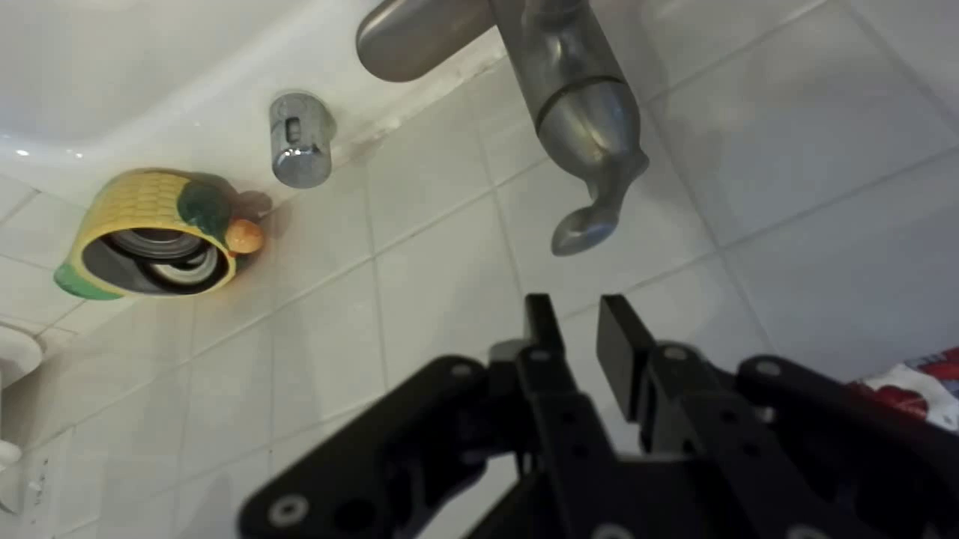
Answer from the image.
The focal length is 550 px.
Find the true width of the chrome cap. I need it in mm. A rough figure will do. 46 mm
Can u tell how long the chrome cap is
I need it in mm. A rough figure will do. 77 mm
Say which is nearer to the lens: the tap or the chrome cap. the tap
